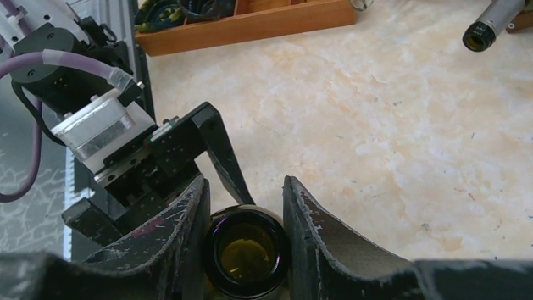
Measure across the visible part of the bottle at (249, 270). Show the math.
Real span ~ 2.6 cm
Opposite edges: (205, 270), (287, 270)
Span in the image = 287 - 205 = 82 px
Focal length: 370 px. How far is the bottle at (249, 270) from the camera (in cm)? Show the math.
Depth = focal length * real span / span in the image = 370 * 2.6 / 82 = 11.7 cm
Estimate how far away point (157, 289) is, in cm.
6.4
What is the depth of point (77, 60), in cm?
24.5
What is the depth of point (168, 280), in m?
0.073
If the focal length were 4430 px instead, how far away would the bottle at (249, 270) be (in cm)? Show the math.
Depth = focal length * real span / span in the image = 4430 * 2.6 / 82 = 140.5 cm
